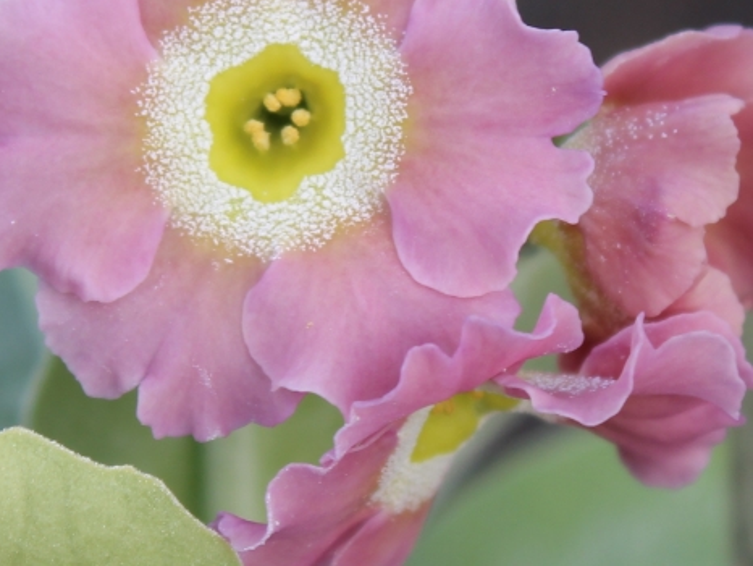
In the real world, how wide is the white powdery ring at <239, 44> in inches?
0.4
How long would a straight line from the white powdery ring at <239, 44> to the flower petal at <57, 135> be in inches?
0.4
